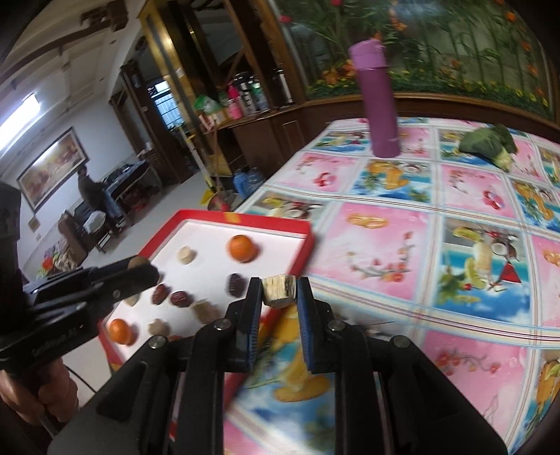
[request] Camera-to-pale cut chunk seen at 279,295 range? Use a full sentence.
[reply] The pale cut chunk seen at 279,295 sits about 10.7 centimeters away.
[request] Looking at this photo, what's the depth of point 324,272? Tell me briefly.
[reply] It's about 22.2 centimeters away.
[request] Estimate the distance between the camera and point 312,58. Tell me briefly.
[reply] I'd estimate 104.5 centimeters.
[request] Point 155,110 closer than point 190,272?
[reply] No
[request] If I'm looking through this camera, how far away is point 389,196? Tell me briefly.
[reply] It's roughly 27.3 centimeters from the lens.
